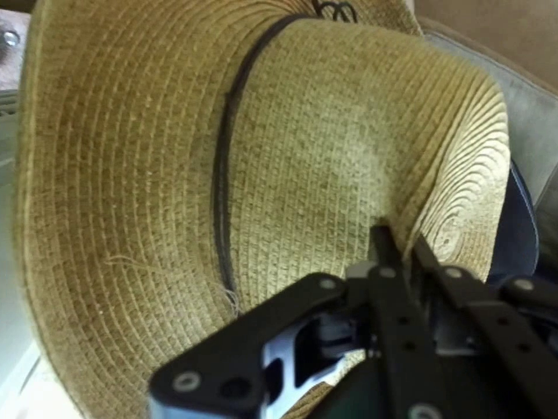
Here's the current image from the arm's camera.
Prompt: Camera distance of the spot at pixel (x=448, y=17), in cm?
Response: 132.5 centimetres

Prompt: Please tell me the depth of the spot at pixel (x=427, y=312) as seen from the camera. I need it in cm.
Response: 12.7 centimetres

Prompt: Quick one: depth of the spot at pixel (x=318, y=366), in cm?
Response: 11.9 centimetres

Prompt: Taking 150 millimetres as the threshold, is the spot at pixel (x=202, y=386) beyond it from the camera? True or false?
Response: false

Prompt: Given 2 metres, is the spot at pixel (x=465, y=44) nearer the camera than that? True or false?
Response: true

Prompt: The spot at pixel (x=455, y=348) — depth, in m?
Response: 0.103 metres

